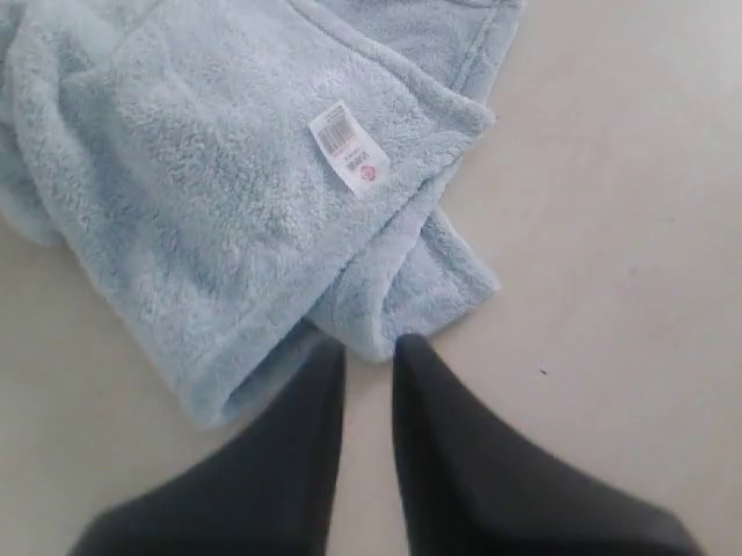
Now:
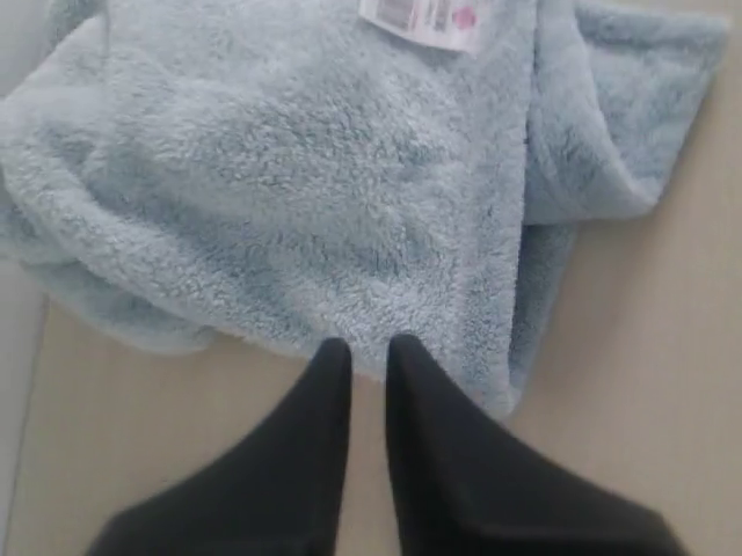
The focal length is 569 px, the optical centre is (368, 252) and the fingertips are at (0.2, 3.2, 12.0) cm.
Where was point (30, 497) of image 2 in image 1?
out of view
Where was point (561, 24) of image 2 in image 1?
[413, 219]
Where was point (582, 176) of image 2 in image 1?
[353, 312]
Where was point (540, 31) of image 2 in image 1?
[398, 214]
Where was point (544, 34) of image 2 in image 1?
[399, 217]
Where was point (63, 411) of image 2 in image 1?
out of view
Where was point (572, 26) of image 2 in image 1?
[418, 224]
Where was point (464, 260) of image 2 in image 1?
[254, 313]
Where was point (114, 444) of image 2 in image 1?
out of view
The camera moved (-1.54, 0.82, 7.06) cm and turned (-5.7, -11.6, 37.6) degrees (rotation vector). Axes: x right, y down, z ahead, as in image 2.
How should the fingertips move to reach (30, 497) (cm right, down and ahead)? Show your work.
Same point in image 1: out of view, so can't triangulate
Estimated depth ≈ 29.1 cm
Right of the camera ≈ -17.1 cm
Down from the camera ≈ 12.4 cm
Offset = (right, down, depth) - fingertips = (-17.1, 12.4, 29.1) - (0.2, 3.2, 12.0) = (-17.3, 9.2, 17.1) cm
Between the fingers? no
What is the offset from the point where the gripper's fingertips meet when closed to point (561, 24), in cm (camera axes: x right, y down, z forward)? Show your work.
Same point in image 1: (413, 219)
Lens distortion: small
Without the rotation = (413, 219) rotated by (5.7, 11.6, -37.6) degrees = (476, 104)
Shift in x = 476 - 561 = -85 px
Pixels from centre = 476 - 368 = 108 px
Depth = (focal length × move right - pixels from centre × move ahead) / shift = (569 × (-1.54) - 108 × 7.06) / (-85) = (-876.26 - 762.48) / (-85) = -1638.74 / (-85) = 19.3 cm
Right of the camera = (x - centre x) × depth / focal length = (561 - 368) × 19.3 / 569 = 6.5 cm
Down from the camera = (y - centre y) × depth / focal length = (24 - 252) × 19.3 / 569 = -7.7 cm
Offset = (right, down, depth) - fingertips = (6.5, -7.7, 19.3) - (0.2, 3.2, 12.0) = (6.3, -10.9, 7.3) cm
Between the fingers? no
